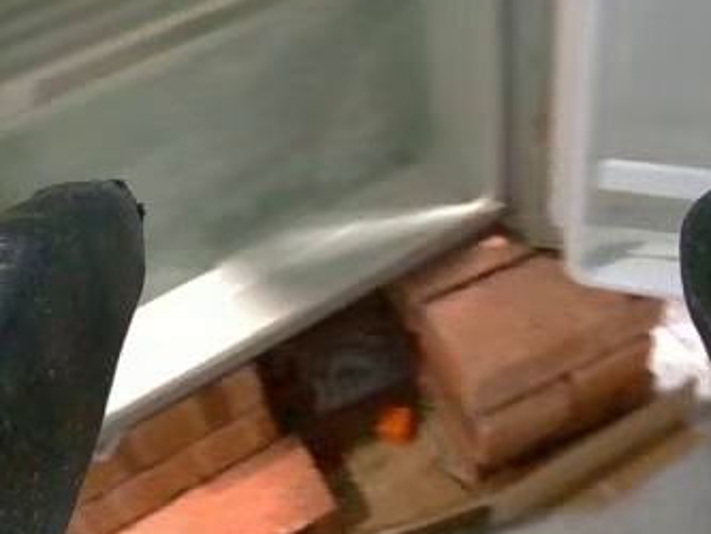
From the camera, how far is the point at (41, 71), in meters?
Looks like 0.593 m.
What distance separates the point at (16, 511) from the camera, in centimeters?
The depth is 7.1 cm.
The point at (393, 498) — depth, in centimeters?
The depth is 90.0 cm.
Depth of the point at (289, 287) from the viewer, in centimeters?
78.1 cm from the camera.
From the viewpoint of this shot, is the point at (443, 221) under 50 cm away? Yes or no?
no
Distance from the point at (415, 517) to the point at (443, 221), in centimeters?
29.9 cm
